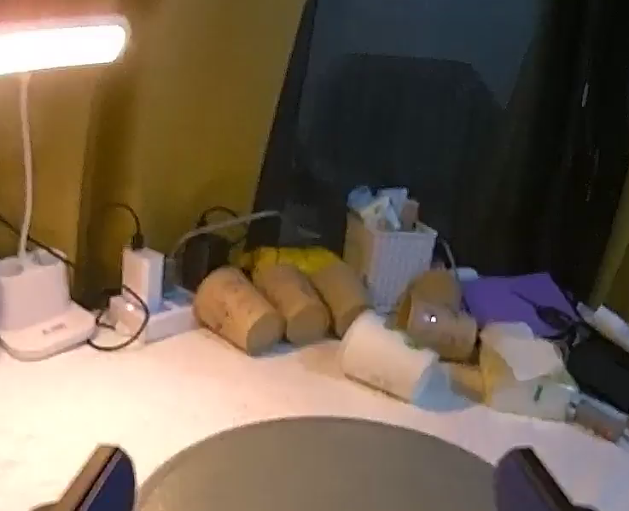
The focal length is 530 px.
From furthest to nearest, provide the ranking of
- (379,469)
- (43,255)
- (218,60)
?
1. (218,60)
2. (43,255)
3. (379,469)

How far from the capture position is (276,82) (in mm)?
603

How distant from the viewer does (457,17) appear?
3.015 feet

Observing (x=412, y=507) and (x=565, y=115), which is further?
(x=565, y=115)

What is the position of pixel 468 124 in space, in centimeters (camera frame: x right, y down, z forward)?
(32.0, -28.1, 104.5)

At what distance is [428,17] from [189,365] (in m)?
0.724

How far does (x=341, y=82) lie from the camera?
0.763m

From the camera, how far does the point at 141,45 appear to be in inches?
19.70

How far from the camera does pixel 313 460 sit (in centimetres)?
38.8

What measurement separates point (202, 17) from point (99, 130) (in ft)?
0.536

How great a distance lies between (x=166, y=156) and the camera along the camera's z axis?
0.568 metres

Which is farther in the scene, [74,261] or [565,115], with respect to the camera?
[565,115]

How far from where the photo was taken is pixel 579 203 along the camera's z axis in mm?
1157

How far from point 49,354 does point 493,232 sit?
42.77 inches

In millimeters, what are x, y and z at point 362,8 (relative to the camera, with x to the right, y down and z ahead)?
(73, -385, 744)

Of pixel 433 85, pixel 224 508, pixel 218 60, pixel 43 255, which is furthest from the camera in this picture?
pixel 433 85

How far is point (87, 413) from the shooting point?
0.394 m

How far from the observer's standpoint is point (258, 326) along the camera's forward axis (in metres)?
0.532

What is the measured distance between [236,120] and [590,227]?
0.948m

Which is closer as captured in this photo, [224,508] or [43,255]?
[224,508]

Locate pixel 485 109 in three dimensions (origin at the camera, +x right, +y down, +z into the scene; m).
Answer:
(0.372, -0.328, 1.080)

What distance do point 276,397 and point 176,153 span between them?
11.54 inches

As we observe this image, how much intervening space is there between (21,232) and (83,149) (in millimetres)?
106
